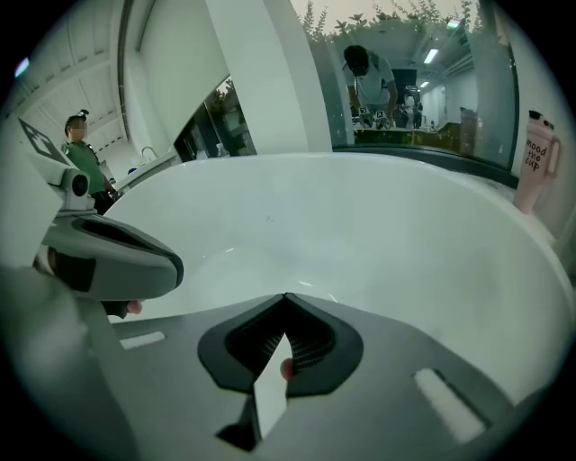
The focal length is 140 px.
Q: I'd like to know which is nearer the camera: the spot at pixel (198, 307) or the spot at pixel (383, 225). Reply in plain English.
A: It's the spot at pixel (383, 225).
Q: Determine whether the spot at pixel (268, 119) is positioned farther from the camera than the spot at pixel (244, 147). Write 1 for yes and 0 for no.
A: 0
Q: depth check: the spot at pixel (399, 266) beyond the spot at pixel (389, 163)? Write 1 for yes and 0 for no.
A: 1
Q: What is the depth value of the spot at pixel (403, 218)? Roughly is fine. Reply in plain English.
A: The camera is 8 in from the spot at pixel (403, 218).
Q: How far is the spot at pixel (399, 266) away from the spot at pixel (403, 218)? Roughly is fine. Reply in plain English.
A: I get 4 in.
